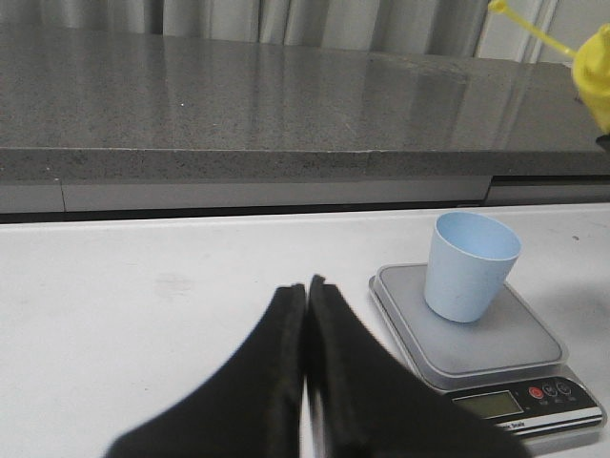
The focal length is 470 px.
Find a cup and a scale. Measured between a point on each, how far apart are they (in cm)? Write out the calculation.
Cup: at (462, 271), depth ≈ 39.9 cm
Scale: at (498, 364), depth ≈ 40.1 cm
Difference in the image plane ≈ 8.5 cm
Depth difference = 40.1 - 39.9 = 0.2 cm
Straight-line distance = √(difference in the image plane² + depth difference²) = √(8.5² + 0.2²) = 8.5 cm
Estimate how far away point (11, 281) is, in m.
0.467
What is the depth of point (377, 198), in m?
0.678
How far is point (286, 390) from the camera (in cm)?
7.4
